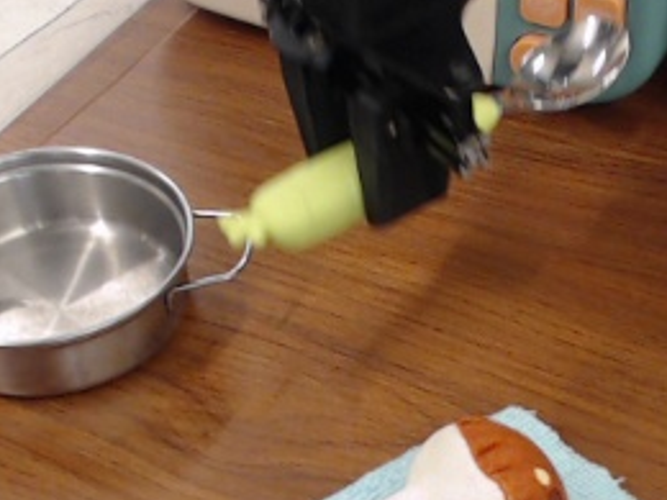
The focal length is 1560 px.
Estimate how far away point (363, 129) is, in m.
0.441
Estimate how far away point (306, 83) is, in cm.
46.0
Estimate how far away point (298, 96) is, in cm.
46.6
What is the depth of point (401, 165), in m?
0.444
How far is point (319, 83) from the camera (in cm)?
46.3
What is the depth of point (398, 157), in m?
0.442
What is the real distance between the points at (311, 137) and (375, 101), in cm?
5.0
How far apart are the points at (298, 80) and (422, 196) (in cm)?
5.0
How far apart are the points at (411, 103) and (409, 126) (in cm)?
0.7
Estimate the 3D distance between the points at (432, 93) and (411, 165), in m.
0.030
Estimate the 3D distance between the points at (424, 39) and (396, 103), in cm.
1.9
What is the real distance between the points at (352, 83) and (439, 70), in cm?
4.9
